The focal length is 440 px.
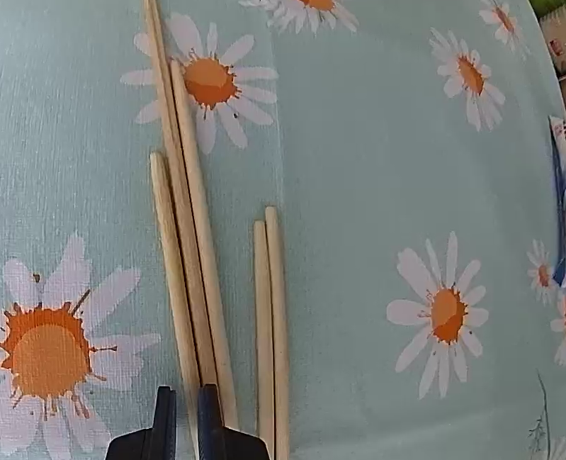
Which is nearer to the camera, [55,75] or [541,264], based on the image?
[55,75]

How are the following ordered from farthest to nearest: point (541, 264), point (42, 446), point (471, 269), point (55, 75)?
point (541, 264) → point (471, 269) → point (55, 75) → point (42, 446)

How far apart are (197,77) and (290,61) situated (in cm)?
4.0

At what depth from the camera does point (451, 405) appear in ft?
0.57

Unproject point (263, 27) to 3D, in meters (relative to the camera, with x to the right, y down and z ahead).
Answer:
(-0.004, -0.081, 0.162)

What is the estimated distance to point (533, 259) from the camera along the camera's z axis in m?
0.22

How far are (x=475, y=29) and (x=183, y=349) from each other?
25.2 cm

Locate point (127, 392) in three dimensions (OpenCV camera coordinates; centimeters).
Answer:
(-4.5, 4.7, 11.5)

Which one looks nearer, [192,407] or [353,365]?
[192,407]

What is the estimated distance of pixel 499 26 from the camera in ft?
0.84

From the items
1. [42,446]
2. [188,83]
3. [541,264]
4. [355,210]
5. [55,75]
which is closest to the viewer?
[42,446]

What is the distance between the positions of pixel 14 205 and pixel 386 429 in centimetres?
15.3

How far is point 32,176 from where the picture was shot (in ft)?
0.37

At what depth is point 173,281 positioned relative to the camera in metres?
0.13

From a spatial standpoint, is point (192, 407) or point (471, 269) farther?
point (471, 269)

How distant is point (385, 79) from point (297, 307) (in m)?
0.11

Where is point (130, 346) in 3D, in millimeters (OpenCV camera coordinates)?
(-44, 34, 118)

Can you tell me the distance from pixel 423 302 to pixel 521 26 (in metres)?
0.25

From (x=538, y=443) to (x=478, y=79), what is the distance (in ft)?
0.68

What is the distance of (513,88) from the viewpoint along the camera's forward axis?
242 millimetres

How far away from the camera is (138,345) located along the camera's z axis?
0.392ft

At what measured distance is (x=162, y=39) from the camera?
142mm

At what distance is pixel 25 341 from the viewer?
105mm
